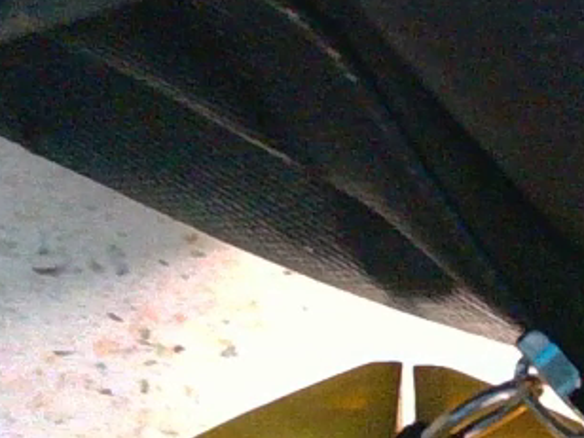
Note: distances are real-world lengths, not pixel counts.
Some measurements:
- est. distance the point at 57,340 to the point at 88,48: 49 mm.
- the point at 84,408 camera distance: 125 mm.
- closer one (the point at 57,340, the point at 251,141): The point at 251,141.
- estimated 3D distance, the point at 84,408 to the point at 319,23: 78 mm.
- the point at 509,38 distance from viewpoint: 63 mm.
